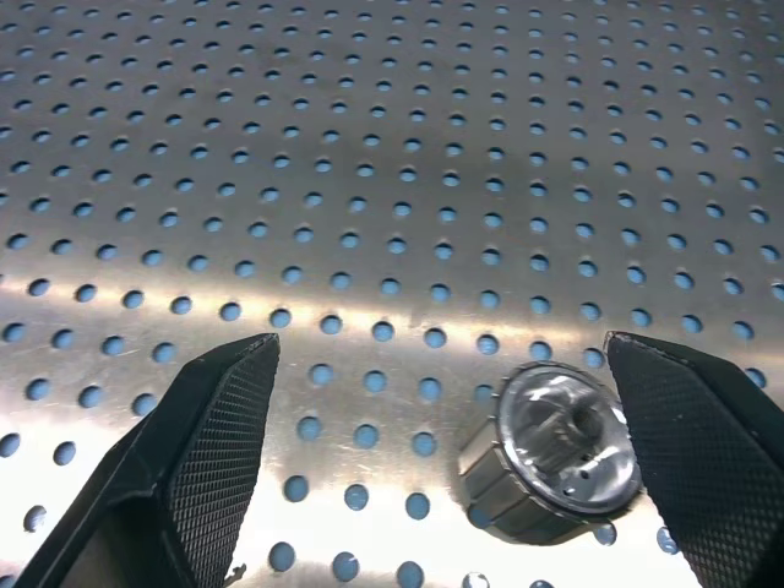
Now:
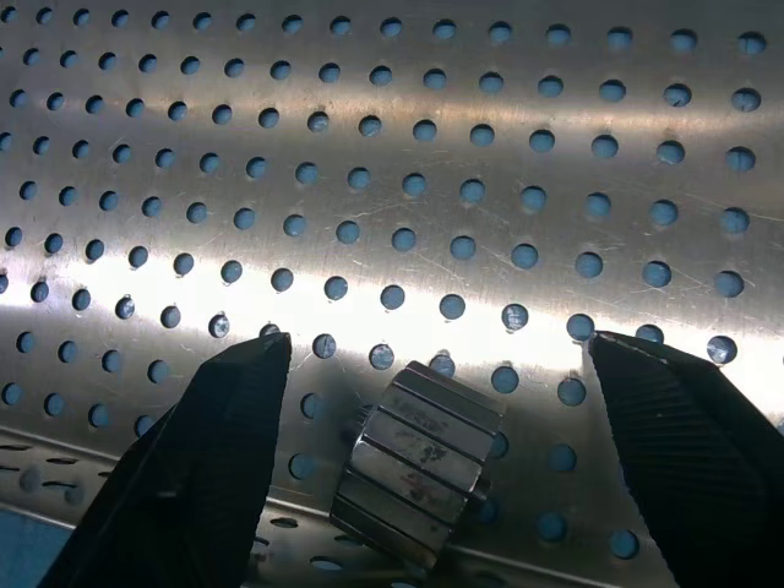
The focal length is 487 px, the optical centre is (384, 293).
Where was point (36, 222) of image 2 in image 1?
out of view
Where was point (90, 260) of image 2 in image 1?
out of view
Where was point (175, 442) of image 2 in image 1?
on the gripper
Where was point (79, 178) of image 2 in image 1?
out of view
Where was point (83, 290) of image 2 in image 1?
out of view
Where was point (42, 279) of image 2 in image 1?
out of view
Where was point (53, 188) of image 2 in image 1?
out of view
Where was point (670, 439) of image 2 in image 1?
on the gripper
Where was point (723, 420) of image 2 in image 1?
on the gripper
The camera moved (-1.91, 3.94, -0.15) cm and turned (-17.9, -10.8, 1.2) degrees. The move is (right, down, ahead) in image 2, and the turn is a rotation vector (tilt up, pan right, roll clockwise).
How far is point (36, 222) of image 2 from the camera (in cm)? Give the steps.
Match in image 1: out of view, so can't triangulate
Depth by eye ≈ 15.5 cm
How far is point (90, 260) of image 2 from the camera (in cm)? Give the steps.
Match in image 1: out of view, so can't triangulate
Depth by eye ≈ 14.8 cm
